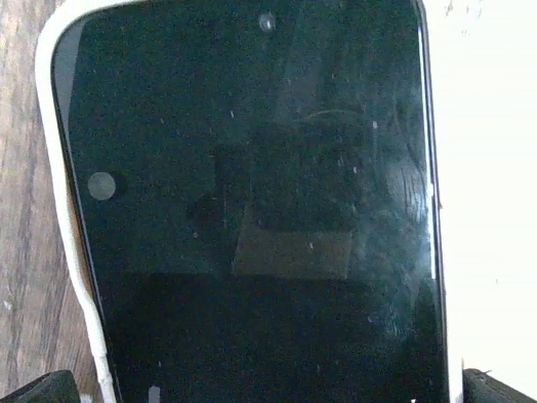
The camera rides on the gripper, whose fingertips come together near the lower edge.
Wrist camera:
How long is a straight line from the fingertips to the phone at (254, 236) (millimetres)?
From the fingertips, the distance to the phone at (254, 236) comes to 39 millimetres.
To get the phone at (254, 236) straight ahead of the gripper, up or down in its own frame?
In the gripper's own frame, pointing straight at the phone at (254, 236) requires the gripper to move up.
